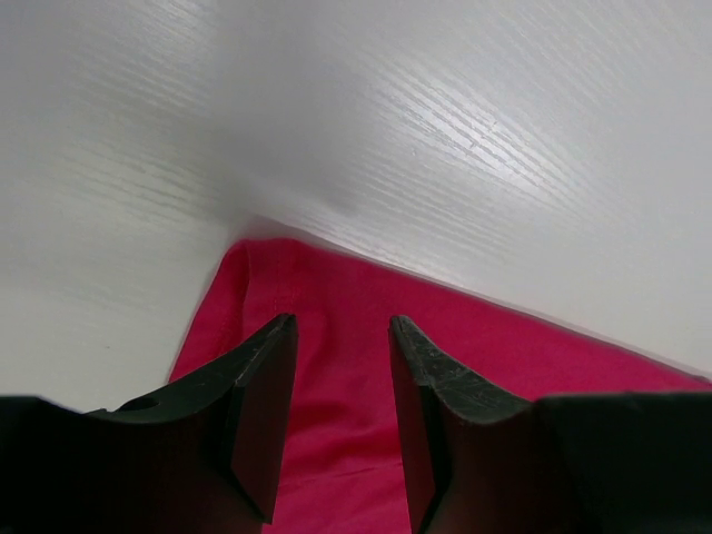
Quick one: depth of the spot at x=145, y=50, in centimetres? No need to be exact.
13 cm
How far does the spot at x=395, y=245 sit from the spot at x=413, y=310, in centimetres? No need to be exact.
4 cm
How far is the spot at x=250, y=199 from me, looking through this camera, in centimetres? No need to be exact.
16 cm
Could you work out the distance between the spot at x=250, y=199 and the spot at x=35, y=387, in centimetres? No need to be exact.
13 cm
